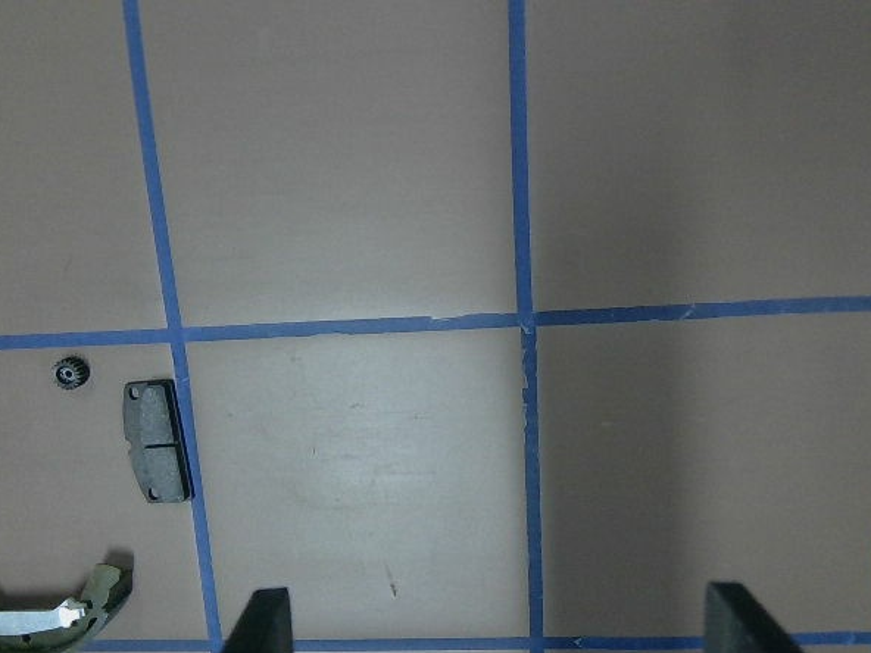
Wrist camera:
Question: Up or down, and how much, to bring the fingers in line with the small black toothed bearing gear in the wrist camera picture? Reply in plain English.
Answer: Looks like 1.1 cm up.

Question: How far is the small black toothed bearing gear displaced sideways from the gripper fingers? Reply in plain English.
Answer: 27.1 cm to the left or so.

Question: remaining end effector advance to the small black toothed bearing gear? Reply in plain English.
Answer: Roughly 31.5 cm ahead of the tips.

